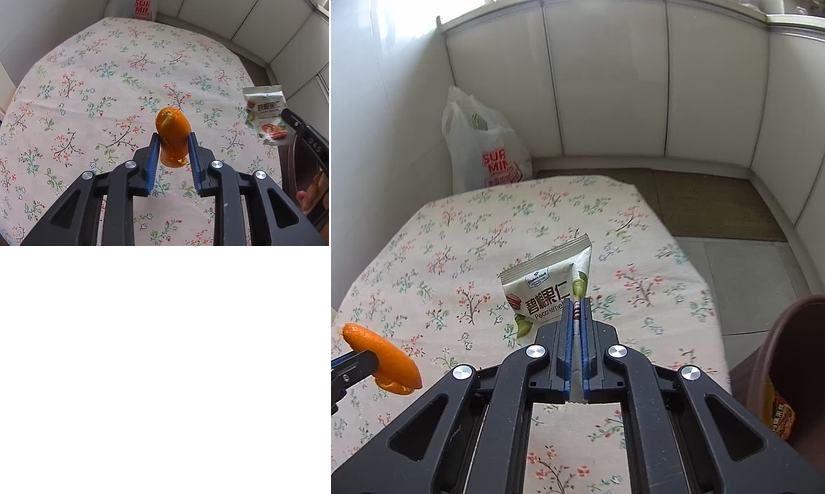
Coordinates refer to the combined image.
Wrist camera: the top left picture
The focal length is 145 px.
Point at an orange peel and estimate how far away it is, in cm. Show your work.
Pixel: (172, 135)
Opposite edges: (159, 138), (188, 135)
Apparent size = sqrt((188 - 159)**2 + (138 - 135)**2) = 29 px
Real size ~ 2.3 cm
Distance from the camera = focal length * real size / apparent size = 145 * 2.3 / 29 = 11.5 cm
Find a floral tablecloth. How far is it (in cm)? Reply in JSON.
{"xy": [106, 92], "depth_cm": 23.1}
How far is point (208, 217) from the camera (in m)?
0.168
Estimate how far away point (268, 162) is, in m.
0.257
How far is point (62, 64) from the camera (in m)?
0.227
